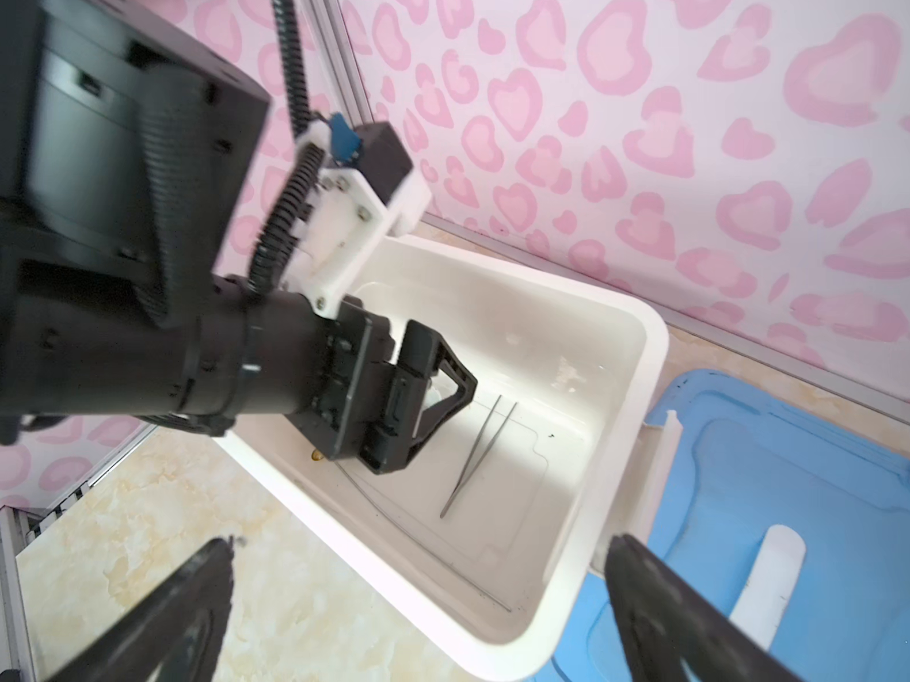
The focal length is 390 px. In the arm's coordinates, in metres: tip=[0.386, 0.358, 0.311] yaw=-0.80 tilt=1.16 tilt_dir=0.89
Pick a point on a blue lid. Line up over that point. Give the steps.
Blue lid: pixel (845, 640)
Where the gripper would land: (503, 636)
Offset right in the image: about 0.233 m
Offset up in the image: about -0.006 m
Image right, in the arm's axes = (cos(yaw), sin(yaw)) = (cos(-0.80), sin(-0.80)) = (0.697, -0.717)
Image up, in the arm's axes = (-sin(yaw), cos(yaw)) = (0.717, 0.697)
Move = offset right * image right + offset up * image up = 0.233 * (0.697, -0.717) + (-0.006) * (0.717, 0.697) = (0.158, -0.171) m
Goal = tip + move = (0.386, 0.358) + (0.158, -0.171) = (0.544, 0.187) m
Distance to move = sqrt(0.158^2 + (-0.171)^2) = 0.233 m
Lined up already (within 0.02 m)? 0.233 >= 0.02, so no
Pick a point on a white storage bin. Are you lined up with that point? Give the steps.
White storage bin: pixel (561, 345)
Where the gripper would land: (503, 636)
Offset right in the image: about 0.084 m
Offset up in the image: about 0.187 m
Image right, in the arm's axes = (cos(yaw), sin(yaw)) = (cos(-0.80), sin(-0.80)) = (0.697, -0.717)
Image up, in the arm's axes = (-sin(yaw), cos(yaw)) = (0.717, 0.697)
Move = offset right * image right + offset up * image up = 0.084 * (0.697, -0.717) + 0.187 * (0.717, 0.697) = (0.193, 0.070) m
Goal = tip + move = (0.386, 0.358) + (0.193, 0.070) = (0.579, 0.428) m
Distance to move = sqrt(0.193^2 + 0.070^2) = 0.205 m
Lined up (within 0.02 m)? 0.205 >= 0.02, so no
